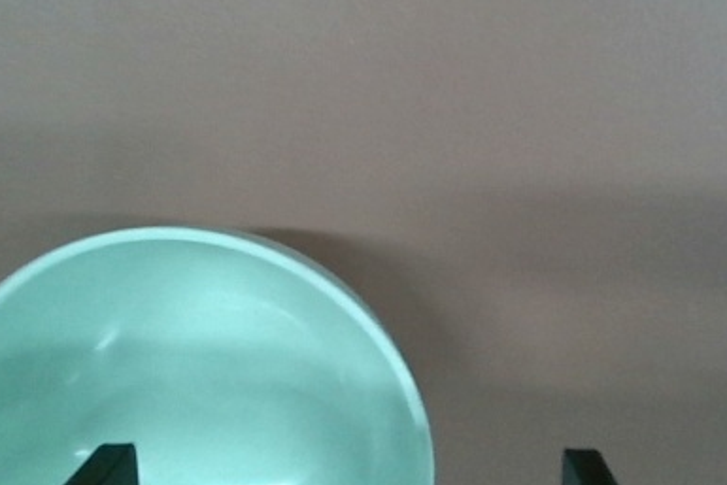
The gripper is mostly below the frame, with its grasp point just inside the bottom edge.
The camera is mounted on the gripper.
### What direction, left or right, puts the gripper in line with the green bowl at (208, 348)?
Easy: left.

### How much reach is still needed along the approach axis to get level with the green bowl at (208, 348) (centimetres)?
Around 7.6 cm to go.

